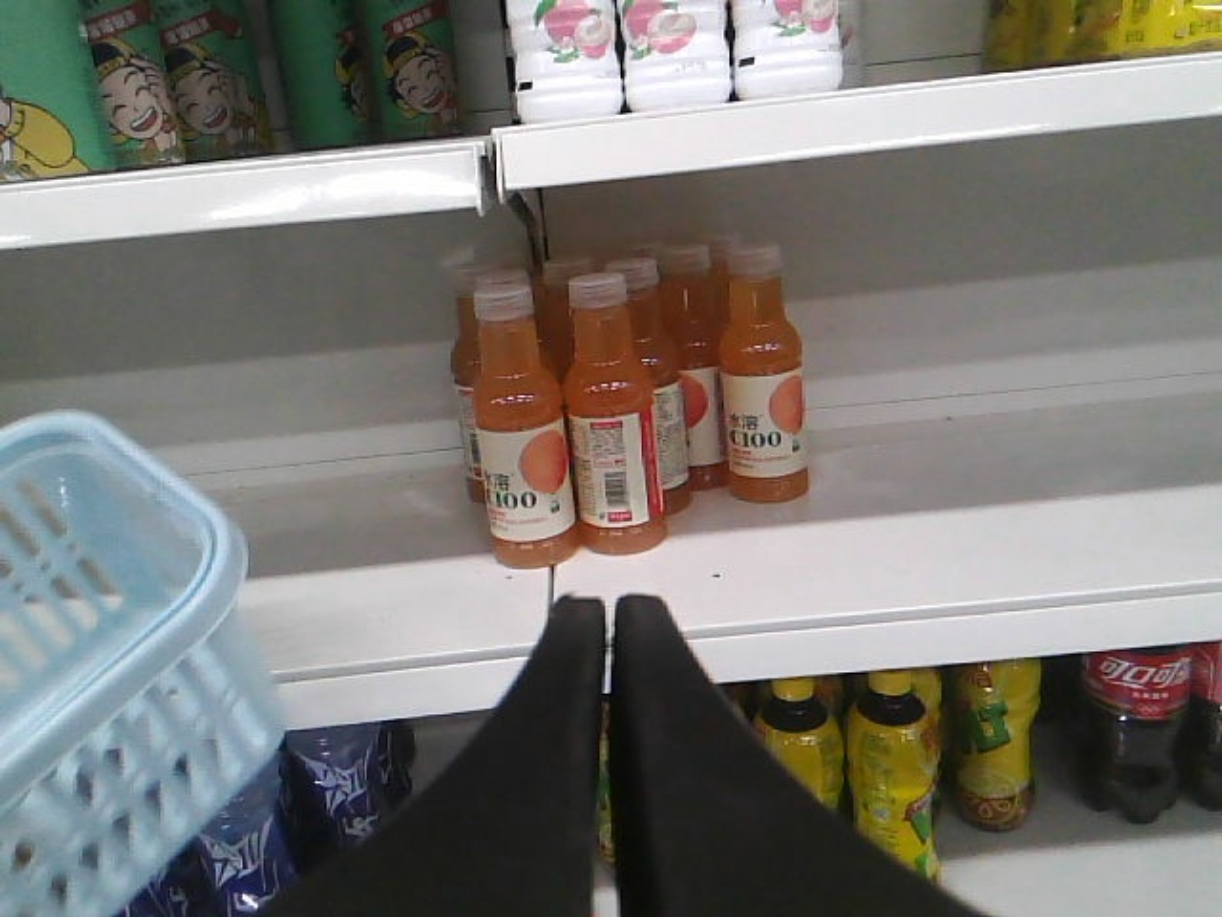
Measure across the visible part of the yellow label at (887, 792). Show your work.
Actual size ≈ 5.4 cm
Endpoints: (854, 793), (933, 792)
Size in the image = sqrt((933 - 854)^2 + (793 - 792)^2) = 79 px
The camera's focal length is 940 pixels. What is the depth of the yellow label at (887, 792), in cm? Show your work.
Distance from the camera = focal length * actual size / size in the image = 940 * 5.4 / 79 = 64.3 cm
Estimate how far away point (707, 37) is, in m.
0.540
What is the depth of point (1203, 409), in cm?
83.1
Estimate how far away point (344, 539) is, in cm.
75.3
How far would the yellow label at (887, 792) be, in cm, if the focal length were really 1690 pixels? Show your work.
Distance from the camera = focal length * actual size / size in the image = 1690 * 5.4 / 79 = 115.5 cm
